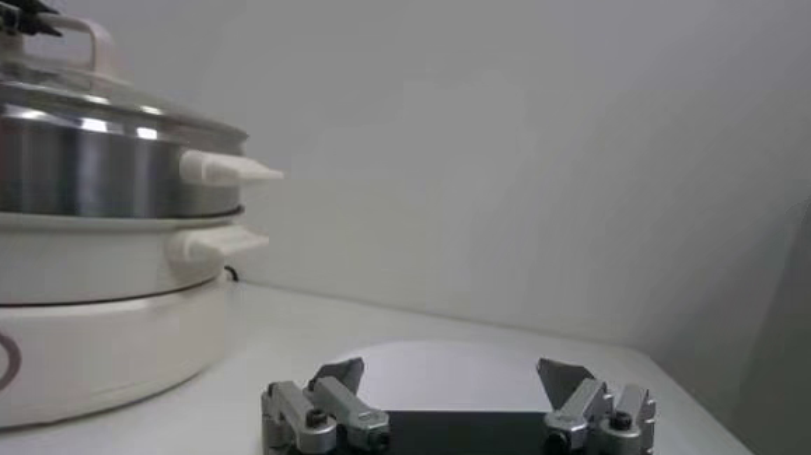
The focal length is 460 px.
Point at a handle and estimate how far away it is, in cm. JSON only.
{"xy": [209, 168], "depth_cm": 32.3}
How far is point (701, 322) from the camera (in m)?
0.69
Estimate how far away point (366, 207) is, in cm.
68.6
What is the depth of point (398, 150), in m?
0.67
